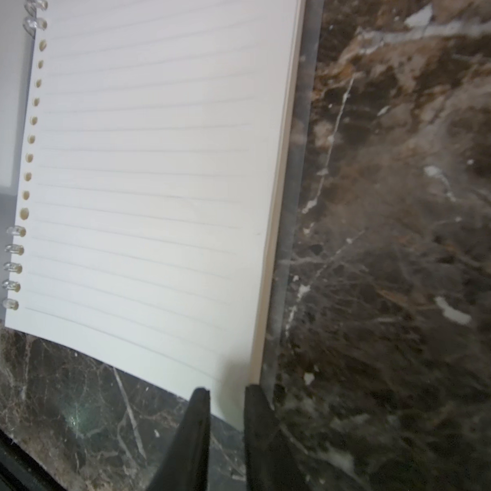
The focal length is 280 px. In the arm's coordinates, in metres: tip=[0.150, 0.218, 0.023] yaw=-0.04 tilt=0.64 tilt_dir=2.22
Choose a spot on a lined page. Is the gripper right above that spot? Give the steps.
Lined page: at (153, 161)
Spot straight below the gripper: (243, 384)
Offset right in the picture ~ -0.042 m
Offset up in the picture ~ 0.085 m
Picture right, in the arm's axes = (cos(yaw), sin(yaw)) = (cos(-0.04), sin(-0.04)) = (0.999, -0.040)
Picture up, in the arm's axes = (-sin(yaw), cos(yaw)) = (0.040, 0.999)
Move = offset right * picture right + offset up * picture up = -0.042 * (0.999, -0.040) + 0.085 * (0.040, 0.999) = (-0.039, 0.087) m
New position = tip + move = (0.150, 0.218) + (-0.039, 0.087) = (0.111, 0.305) m
Length of the move = sqrt((-0.039)**2 + 0.087**2) = 0.095 m
Lined up (within 0.02 m)? 0.095 >= 0.02, so no
